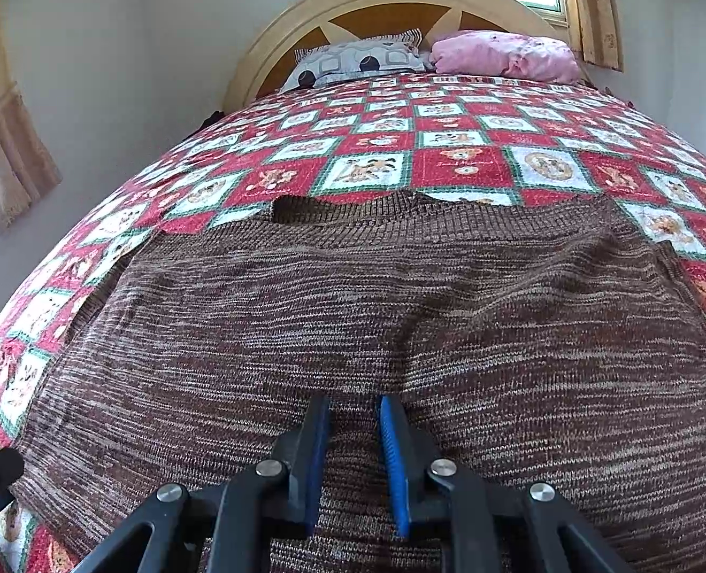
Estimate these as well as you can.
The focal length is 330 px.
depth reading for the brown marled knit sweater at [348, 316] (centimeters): 14.3
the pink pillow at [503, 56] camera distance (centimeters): 86.9
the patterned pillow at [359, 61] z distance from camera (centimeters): 109.0
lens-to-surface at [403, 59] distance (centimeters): 105.0
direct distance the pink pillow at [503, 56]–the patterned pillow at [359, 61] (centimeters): 55.0
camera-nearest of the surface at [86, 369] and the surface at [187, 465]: surface at [187, 465]
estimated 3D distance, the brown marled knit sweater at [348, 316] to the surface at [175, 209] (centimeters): 31.1
